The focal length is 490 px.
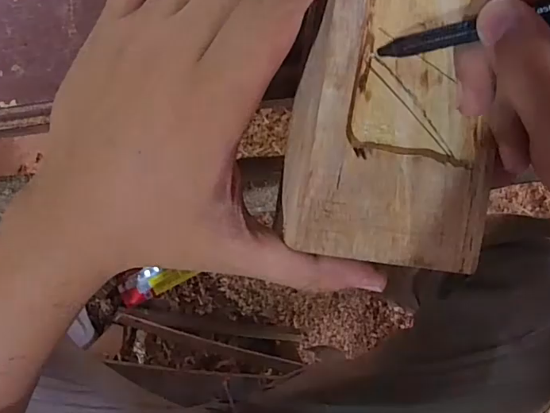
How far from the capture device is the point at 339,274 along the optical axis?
0.186 metres

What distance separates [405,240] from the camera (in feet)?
0.569

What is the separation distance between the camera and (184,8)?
16.6 cm

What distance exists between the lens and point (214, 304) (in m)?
0.810

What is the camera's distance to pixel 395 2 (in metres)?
0.171

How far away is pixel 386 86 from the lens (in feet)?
0.569

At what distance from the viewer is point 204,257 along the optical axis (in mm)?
190
